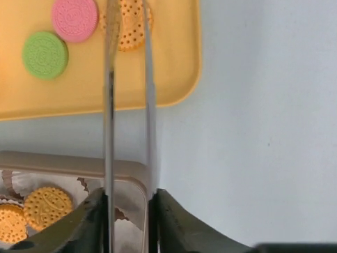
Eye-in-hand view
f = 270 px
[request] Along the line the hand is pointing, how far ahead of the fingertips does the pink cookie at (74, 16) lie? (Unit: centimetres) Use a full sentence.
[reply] The approach-axis offset between the TCP and the pink cookie at (74, 16) is 17.7 centimetres.
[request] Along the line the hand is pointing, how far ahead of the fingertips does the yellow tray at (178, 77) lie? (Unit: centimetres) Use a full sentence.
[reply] The approach-axis offset between the TCP and the yellow tray at (178, 77) is 13.8 centimetres.
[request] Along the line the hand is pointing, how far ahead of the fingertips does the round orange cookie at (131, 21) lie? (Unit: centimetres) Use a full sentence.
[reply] The approach-axis offset between the TCP and the round orange cookie at (131, 21) is 16.3 centimetres.
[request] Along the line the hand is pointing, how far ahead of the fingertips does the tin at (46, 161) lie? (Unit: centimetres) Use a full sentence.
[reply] The approach-axis offset between the TCP and the tin at (46, 161) is 8.3 centimetres.
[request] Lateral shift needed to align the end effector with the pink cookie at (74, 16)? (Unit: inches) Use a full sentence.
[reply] Compared with the fingertips, the pink cookie at (74, 16) sits off to the side by 2.0 inches to the left.
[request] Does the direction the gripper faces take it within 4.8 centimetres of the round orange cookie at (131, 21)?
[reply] yes
